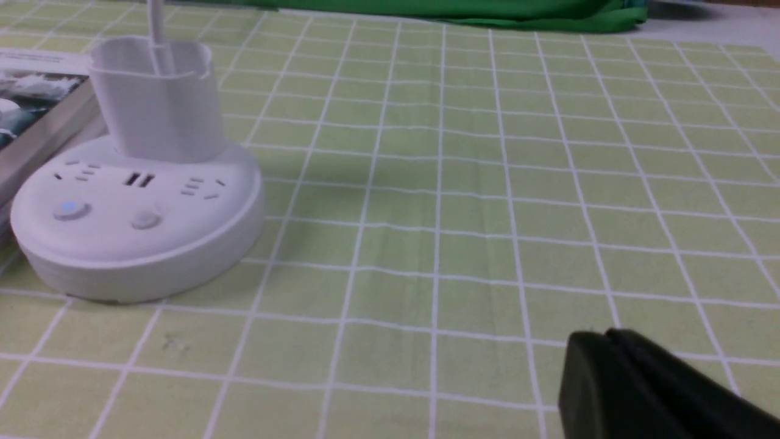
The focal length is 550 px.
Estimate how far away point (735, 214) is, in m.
0.38
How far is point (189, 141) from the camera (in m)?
0.33
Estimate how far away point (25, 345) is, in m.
0.27
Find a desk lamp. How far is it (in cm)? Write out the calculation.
Location: (137, 210)
Endpoints: (35, 271), (219, 106)
Size in the image = √((219 − 35)² + (271 − 106)²) = 247 px
Physical size ≈ 13.2 cm
Distance = focal length × physical size / size in the image = 550 × 13.2 / 247 = 29.4 cm
